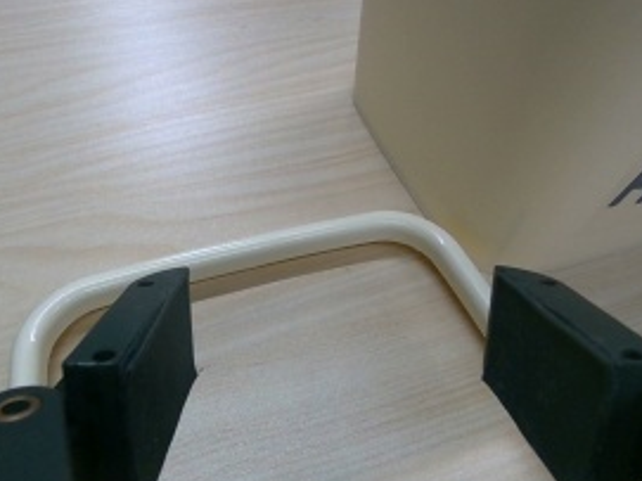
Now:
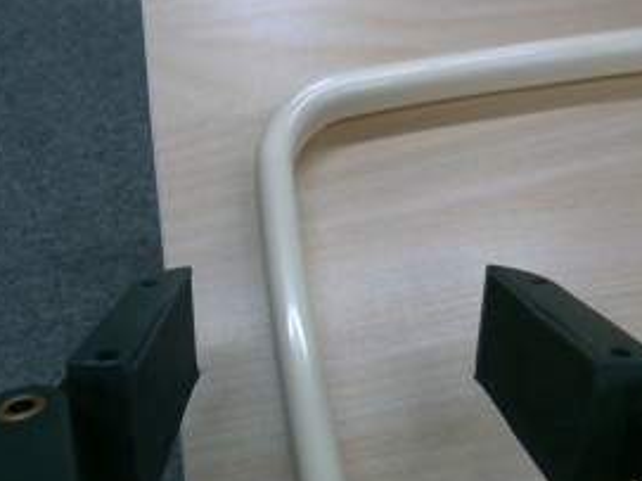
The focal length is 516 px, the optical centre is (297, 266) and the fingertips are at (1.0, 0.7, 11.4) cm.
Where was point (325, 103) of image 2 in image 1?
[82, 296]
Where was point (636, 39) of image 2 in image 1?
[320, 228]
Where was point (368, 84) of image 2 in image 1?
[116, 279]
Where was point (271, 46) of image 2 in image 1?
[51, 250]
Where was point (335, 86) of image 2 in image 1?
[86, 284]
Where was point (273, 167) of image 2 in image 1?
[25, 356]
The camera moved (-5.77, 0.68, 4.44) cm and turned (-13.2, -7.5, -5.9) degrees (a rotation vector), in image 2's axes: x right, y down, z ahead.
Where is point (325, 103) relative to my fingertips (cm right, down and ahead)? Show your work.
Match in image 1: (82, 296)
Lens distortion: small
With the camera's turn undone = (82, 296) rotated by (13.2, 7.5, 5.9) degrees = (159, 159)
Parallax in x = 159 − 325 = -166 px
Pixels from centre = 159 − 297 = -138 px
Depth = (focal length × move right − pixels from centre × move ahead) ÷ parallax = (516 × (-5.77) − (-138) × 4.44) ÷ (-166) = (-2977.32 − (-612.72)) ÷ (-166) = -2364.6 ÷ (-166) = 14.2 cm
Right of the camera = (x − centre x) × depth ÷ focal length = (325 − 297) × 14.2 ÷ 516 = 0.8 cm
Down from the camera = (y − centre y) × depth ÷ focal length = (103 − 266) × 14.2 ÷ 516 = -4.5 cm
From the fingertips = (right, down, depth) − fingertips = (0.8, -4.5, 14.2) − (1.0, 0.7, 11.4) = (-0.2, -5.2, 2.8) cm
If I closed now, would that point be between the fingertips? no
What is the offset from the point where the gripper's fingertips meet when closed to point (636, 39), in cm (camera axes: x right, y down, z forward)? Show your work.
Match in image 1: (320, 228)
Lens distortion: small
With the camera's turn undone = (320, 228) rotated by (13.2, 7.5, 5.9) degrees = (402, 109)
Parallax in x = 402 − 636 = -234 px
Pixels from centre = 402 − 297 = 105 px
Depth = (focal length × move right − pixels from centre × move ahead) ÷ parallax = (516 × (-5.77) − 105 × 4.44) ÷ (-234) = (-2977.32 − 466.2) ÷ (-234) = -3443.52 ÷ (-234) = 14.7 cm
Right of the camera ≈ 9.8 cm
Down from the camera ≈ -6.6 cm
From the fingertips = (right, down, depth) − fingertips = (9.8, -6.6, 14.7) − (1.0, 0.7, 11.4) = (8.8, -7.3, 3.3) cm
If I closed now, would that point be between the fingertips? no
